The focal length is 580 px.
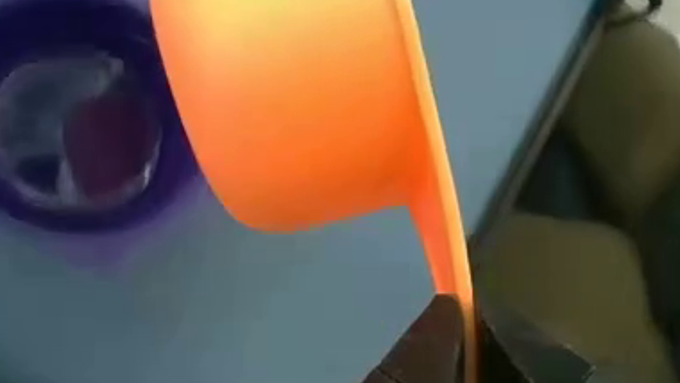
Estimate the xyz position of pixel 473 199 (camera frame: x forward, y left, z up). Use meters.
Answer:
(0.325, -0.077, -0.005)

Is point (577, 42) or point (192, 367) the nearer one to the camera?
point (192, 367)

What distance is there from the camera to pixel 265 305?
263 millimetres

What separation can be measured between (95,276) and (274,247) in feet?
0.237

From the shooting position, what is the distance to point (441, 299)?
0.329 feet

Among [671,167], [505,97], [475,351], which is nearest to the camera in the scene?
[475,351]

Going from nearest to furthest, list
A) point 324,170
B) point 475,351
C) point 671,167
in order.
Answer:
1. point 475,351
2. point 324,170
3. point 671,167

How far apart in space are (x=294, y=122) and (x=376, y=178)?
1.9cm

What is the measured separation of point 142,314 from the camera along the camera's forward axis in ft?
0.782

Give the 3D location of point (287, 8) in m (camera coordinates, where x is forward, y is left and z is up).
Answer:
(0.098, 0.008, 0.030)

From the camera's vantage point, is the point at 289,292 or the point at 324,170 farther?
the point at 289,292

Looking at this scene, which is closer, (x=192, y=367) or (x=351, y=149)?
(x=351, y=149)

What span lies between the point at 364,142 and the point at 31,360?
0.579 feet

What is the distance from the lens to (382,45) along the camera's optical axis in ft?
0.325

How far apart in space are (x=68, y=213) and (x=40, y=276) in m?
0.026

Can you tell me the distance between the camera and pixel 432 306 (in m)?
0.097

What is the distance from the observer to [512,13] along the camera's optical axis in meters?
0.340

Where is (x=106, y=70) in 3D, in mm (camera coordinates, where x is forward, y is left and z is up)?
(243, 91, 47)

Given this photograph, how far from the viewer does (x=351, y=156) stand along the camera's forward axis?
10.8 cm

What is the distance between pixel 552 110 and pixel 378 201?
278 millimetres

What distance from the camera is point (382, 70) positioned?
0.100 meters

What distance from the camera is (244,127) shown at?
0.342 ft

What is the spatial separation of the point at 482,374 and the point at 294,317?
0.625 feet
